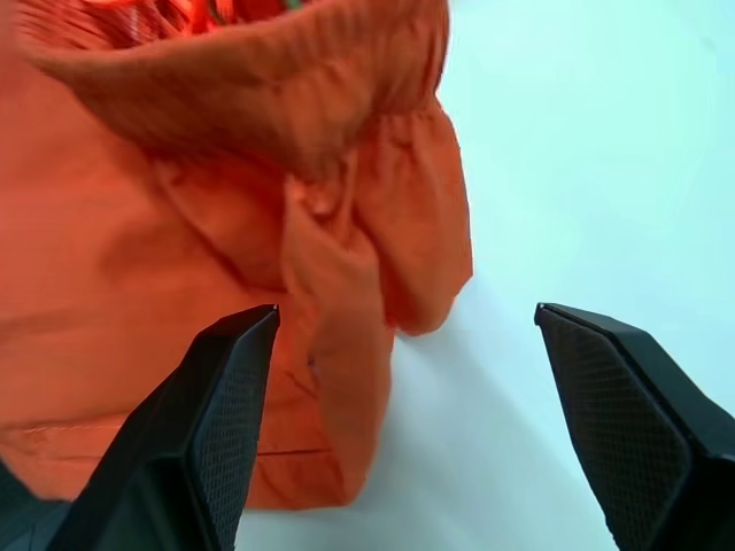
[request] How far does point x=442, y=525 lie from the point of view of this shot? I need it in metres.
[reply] approx. 0.157 metres
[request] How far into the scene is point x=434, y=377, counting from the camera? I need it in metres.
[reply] approx. 0.172 metres
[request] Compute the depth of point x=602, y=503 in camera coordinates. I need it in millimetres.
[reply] approx. 77 millimetres
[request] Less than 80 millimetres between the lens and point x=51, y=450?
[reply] no
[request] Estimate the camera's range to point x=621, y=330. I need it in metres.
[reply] approx. 0.077 metres
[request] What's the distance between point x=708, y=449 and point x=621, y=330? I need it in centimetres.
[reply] approx. 2.5 centimetres
